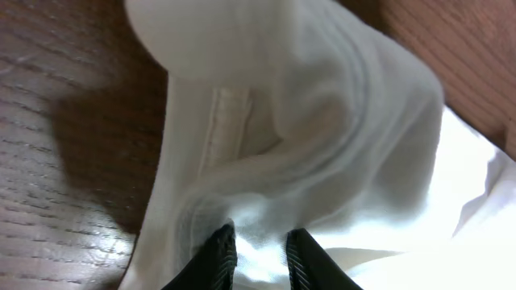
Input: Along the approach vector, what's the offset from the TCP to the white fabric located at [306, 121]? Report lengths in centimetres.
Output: About 0.8 cm.
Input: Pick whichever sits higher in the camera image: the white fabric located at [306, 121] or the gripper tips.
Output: The white fabric located at [306, 121].
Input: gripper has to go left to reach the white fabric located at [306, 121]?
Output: no
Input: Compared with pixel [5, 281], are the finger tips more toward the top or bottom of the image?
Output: Top.
